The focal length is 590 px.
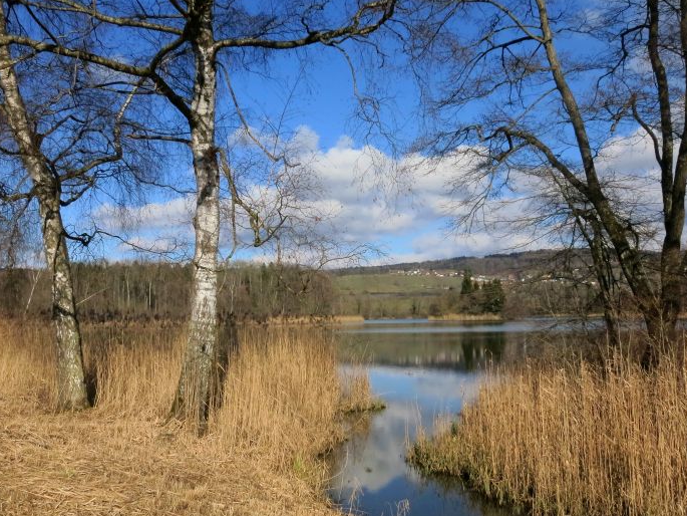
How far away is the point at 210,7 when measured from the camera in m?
6.89

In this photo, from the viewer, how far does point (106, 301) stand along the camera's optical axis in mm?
15145

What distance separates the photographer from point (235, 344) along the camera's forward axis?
9.69m

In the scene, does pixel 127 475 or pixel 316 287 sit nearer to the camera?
pixel 127 475

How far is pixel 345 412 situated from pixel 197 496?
7835 mm

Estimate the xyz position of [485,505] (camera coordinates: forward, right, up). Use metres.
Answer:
(7.12, 1.75, -3.04)

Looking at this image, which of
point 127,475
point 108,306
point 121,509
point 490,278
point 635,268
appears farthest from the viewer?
point 108,306

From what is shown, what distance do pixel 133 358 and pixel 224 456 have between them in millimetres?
3501

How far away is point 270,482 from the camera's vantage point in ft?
18.6

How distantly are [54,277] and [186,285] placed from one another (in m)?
5.36

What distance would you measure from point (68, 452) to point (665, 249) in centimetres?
878

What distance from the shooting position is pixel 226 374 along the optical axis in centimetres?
828

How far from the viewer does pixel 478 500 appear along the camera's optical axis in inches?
287

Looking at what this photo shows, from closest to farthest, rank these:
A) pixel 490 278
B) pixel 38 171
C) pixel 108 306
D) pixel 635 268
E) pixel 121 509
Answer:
pixel 121 509, pixel 38 171, pixel 635 268, pixel 490 278, pixel 108 306

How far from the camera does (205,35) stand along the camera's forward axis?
6.94 m

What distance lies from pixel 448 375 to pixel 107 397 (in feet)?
43.6

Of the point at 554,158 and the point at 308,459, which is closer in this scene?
the point at 308,459

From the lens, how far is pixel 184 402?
22.9ft

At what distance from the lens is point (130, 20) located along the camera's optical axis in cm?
639

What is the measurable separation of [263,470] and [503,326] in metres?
44.0

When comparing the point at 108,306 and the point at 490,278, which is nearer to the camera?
the point at 490,278

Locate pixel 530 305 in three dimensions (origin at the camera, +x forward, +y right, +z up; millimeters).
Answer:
(9774, 3120, -804)

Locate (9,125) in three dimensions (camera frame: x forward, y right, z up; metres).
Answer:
(7.03, -3.93, 1.55)
